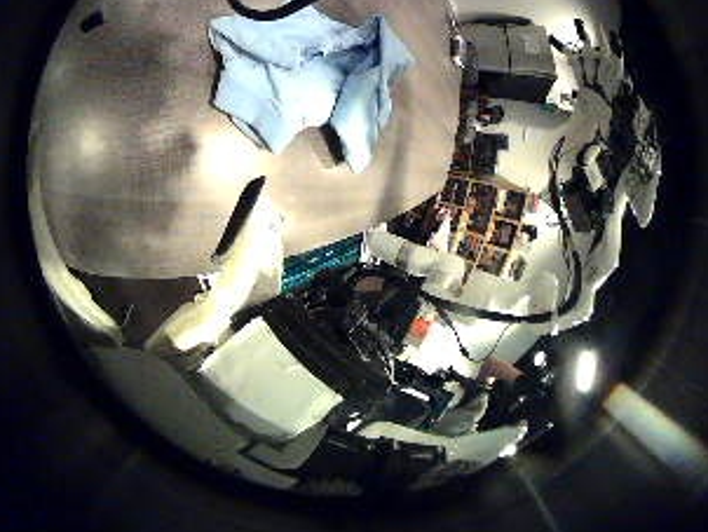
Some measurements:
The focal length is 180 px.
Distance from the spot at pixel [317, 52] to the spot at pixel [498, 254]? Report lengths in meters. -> Roughly 2.797 meters.
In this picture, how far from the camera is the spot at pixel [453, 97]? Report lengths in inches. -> It's roughly 20.3 inches from the lens.
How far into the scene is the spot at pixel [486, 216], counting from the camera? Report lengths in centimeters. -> Roughly 202.0 centimeters.
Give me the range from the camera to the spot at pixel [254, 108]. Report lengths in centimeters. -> Estimated at 10.3 centimeters.
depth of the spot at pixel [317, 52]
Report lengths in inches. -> 3.6 inches from the camera.
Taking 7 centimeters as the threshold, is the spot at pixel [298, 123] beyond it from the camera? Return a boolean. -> True
